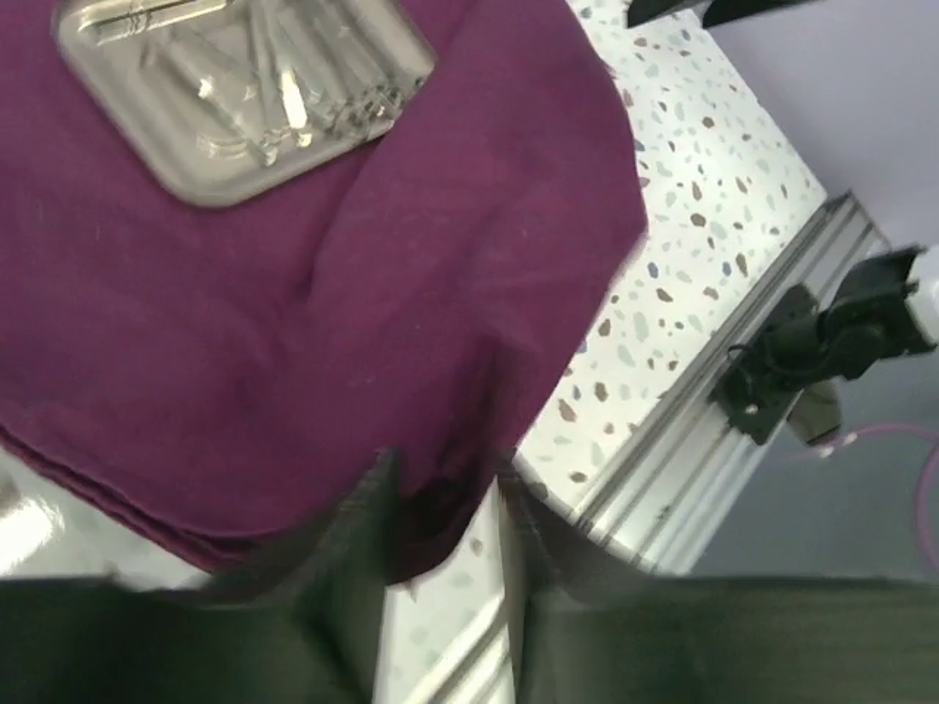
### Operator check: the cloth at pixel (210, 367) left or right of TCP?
left

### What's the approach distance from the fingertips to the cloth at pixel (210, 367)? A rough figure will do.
6 in

